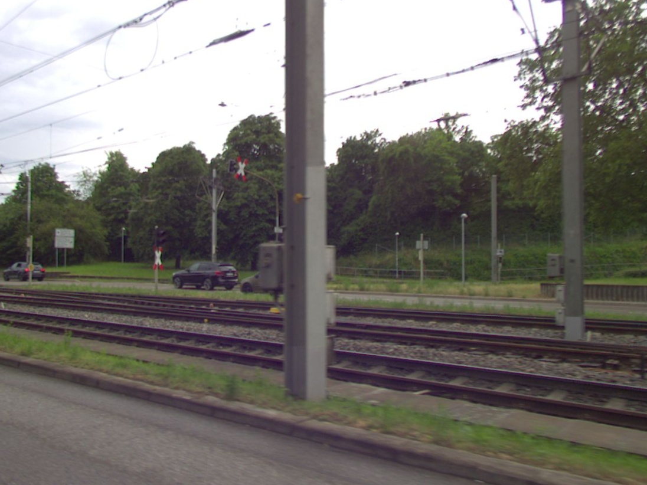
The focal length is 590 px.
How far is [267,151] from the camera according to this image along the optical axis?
55755 mm

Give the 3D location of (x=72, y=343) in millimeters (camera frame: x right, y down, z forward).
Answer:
(-4683, 1825, 10582)

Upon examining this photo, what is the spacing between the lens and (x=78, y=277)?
51601 millimetres

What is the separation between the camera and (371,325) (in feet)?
51.4

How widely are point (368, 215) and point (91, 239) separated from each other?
29302mm

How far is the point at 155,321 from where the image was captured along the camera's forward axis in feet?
54.5

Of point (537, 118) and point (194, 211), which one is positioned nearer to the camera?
point (537, 118)

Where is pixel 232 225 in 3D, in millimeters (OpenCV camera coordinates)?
(-8284, -1489, 52711)

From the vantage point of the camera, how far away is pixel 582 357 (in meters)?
10.0

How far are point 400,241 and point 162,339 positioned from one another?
159ft

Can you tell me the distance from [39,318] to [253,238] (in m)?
35.0

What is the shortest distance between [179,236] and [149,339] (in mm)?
42797

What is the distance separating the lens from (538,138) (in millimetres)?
35063

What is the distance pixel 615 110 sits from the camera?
3738cm

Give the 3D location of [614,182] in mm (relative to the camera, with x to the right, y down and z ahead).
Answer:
(16122, -3237, 34704)

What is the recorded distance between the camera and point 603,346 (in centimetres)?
1107

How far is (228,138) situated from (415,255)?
2119 cm

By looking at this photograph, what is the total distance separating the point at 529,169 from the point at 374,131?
1270 inches

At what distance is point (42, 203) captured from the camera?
7349 centimetres

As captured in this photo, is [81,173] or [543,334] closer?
[543,334]

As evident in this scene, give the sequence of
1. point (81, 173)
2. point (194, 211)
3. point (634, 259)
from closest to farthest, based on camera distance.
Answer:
point (194, 211) → point (634, 259) → point (81, 173)

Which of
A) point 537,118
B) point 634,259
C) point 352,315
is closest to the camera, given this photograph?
point 352,315
